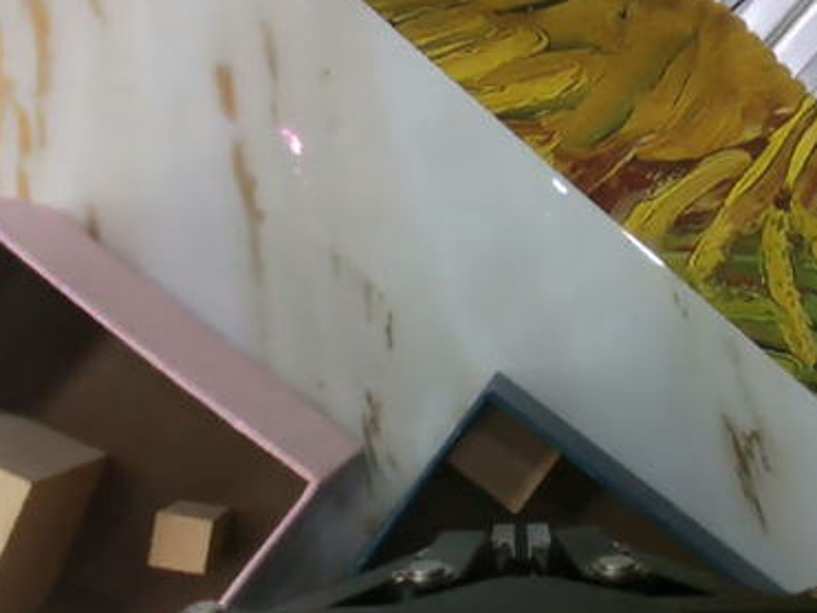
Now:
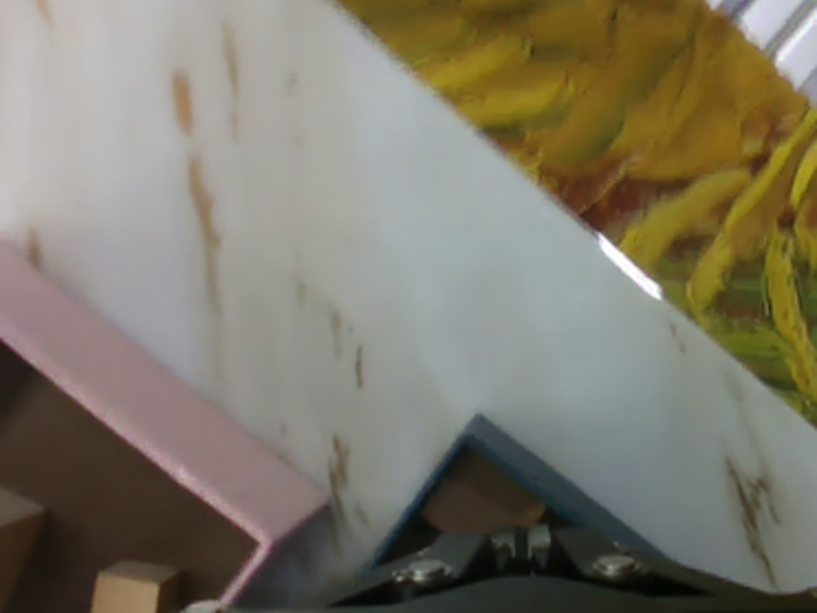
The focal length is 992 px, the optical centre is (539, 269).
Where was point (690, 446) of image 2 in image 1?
[691, 404]
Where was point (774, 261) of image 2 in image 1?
[770, 235]
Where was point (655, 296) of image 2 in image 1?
[661, 267]
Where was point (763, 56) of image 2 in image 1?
[762, 47]
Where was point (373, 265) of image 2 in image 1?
[402, 239]
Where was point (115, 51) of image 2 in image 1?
[166, 42]
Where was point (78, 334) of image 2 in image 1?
[139, 300]
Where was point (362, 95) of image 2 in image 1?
[392, 83]
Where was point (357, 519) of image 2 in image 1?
[389, 466]
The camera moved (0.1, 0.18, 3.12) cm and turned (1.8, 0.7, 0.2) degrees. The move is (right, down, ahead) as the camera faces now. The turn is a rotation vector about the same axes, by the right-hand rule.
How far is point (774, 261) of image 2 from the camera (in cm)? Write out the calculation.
Same point in image 1: (770, 235)
Lens distortion: small
With the camera's turn undone = (770, 235) rotated by (-1.8, -0.7, -0.2) degrees = (757, 265)
Disparity in x = 757 - 774 = -17 px
Pixels from centre = 757 - 539 = 218 px
Depth = (focal length × move right - pixels from centre × move ahead) / disparity = (992 × 0.1 - 218 × 3.12) / (-17) = (99.2 - 680.16) / (-17) = -580.96 / (-17) = 34.2 cm
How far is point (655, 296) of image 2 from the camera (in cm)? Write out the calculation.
Same point in image 1: (661, 267)
Lens distortion: small
With the camera's turn undone = (661, 267) rotated by (-1.8, -0.7, -0.2) degrees = (649, 298)
Disparity in x = 649 - 655 = -6 px, too small to triangulate
Depth ≈ 33.5 cm
